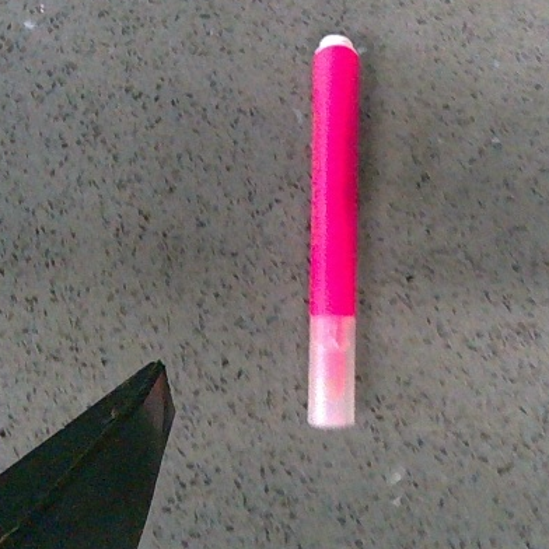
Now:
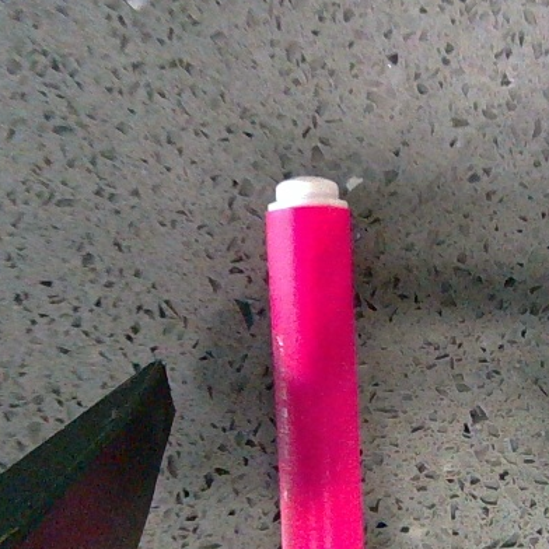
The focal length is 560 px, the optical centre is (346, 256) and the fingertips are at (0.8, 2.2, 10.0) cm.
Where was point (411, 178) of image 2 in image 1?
[392, 49]
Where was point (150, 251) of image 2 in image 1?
[247, 79]
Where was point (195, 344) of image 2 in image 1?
[269, 131]
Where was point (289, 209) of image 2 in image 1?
[326, 48]
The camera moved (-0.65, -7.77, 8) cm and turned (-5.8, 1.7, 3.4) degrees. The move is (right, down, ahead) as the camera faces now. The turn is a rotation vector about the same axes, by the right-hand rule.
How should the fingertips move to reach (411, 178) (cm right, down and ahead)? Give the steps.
Same point in image 1: (392, 49)
Lens distortion: small
Without the rotation = (392, 49) rotated by (5.8, -1.7, -3.4) degrees = (362, -20)
Shift in y = -20 − 178 = -198 px
Pixels from centre = -20 − 256 = -276 px
Depth = (focal length × move down − pixels from centre × move ahead) ÷ shift = (560 × (-7.77) − (-276) × 8) ÷ (-198) = (-4351.2 − (-2208)) ÷ (-198) = -2143.2 ÷ (-198) = 10.8 cm
Right of the camera = (x − centre x) × depth ÷ focal length = (411 − 346) × 10.8 ÷ 560 = 1.3 cm
Down from the camera = (y − centre y) × depth ÷ focal length = (178 − 256) × 10.8 ÷ 560 = -1.5 cm
From the fingertips = (right, down, depth) − fingertips = (1.3, -1.5, 10.8) − (0.8, 2.2, 10.0) = (0.5, -3.7, 0.8) cm
Between the fingers? no
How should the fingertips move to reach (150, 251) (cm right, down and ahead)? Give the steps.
Same point in image 1: (247, 79)
Lens distortion: small
Without the rotation = (247, 79) rotated by (5.8, -1.7, -3.4) degrees = (213, 20)
Shift in y = 20 − 251 = -231 px
Pixels from centre = 20 − 256 = -236 px
Depth = (focal length × move down − pixels from centre × move ahead) ÷ shift = (560 × (-7.77) − (-236) × 8) ÷ (-231) = (-4351.2 − (-1888)) ÷ (-231) = -2463.2 ÷ (-231) = 10.7 cm
Right of the camera = (x − centre x) × depth ÷ focal length = (150 − 346) × 10.7 ÷ 560 = -3.7 cm
Down from the camera = (y − centre y) × depth ÷ focal length = (251 − 256) × 10.7 ÷ 560 = -0.1 cm
From the fingertips = (right, down, depth) − fingertips = (-3.7, -0.1, 10.7) − (0.8, 2.2, 10.0) = (-4.5, -2.3, 0.7) cm
Between the fingers? no
